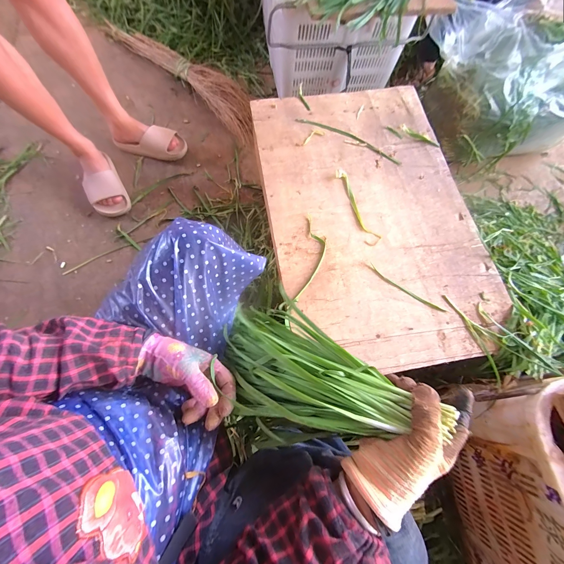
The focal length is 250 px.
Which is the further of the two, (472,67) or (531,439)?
(472,67)

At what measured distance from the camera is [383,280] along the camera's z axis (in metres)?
0.524

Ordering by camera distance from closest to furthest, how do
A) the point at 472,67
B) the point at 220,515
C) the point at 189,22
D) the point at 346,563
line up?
the point at 346,563 < the point at 220,515 < the point at 472,67 < the point at 189,22

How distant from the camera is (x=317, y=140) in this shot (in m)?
0.632

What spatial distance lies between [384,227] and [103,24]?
5.184ft

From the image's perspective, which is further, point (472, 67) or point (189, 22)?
point (189, 22)

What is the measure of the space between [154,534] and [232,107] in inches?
43.68

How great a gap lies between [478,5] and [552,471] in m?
1.124

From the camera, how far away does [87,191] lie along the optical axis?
79.8 centimetres

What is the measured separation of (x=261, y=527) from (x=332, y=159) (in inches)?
26.49

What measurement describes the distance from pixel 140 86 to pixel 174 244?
3.812ft

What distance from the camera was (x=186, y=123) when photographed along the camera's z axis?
98.4 cm

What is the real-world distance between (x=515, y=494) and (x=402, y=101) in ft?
2.907

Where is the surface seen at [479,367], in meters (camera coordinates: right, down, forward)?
(0.400, 0.173, 0.510)

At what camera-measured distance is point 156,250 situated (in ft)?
1.148

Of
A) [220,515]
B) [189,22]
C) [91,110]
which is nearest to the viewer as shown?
[220,515]

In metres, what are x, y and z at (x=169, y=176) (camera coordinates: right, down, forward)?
(-0.394, -0.369, 0.885)

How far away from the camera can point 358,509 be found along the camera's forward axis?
0.809ft

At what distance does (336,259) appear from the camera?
0.531 m

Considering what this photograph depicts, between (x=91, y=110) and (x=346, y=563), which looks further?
(x=91, y=110)

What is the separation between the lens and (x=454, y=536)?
1.933ft

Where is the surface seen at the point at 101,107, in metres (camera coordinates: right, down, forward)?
(-0.559, -0.540, 0.781)

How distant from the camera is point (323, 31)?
0.748 m
